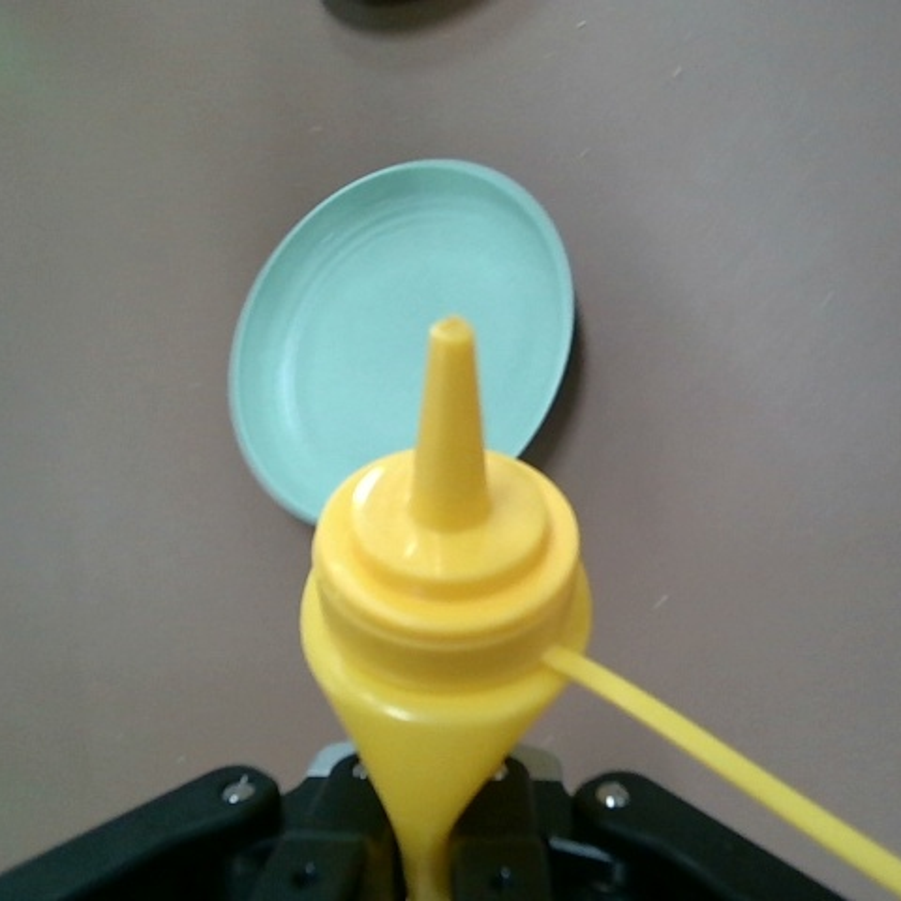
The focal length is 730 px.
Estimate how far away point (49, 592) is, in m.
0.460
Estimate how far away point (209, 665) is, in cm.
40.1
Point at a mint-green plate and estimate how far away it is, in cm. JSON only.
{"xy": [423, 243], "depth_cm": 39.6}
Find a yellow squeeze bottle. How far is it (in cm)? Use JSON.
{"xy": [447, 580], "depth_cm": 9.5}
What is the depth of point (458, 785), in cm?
10.5
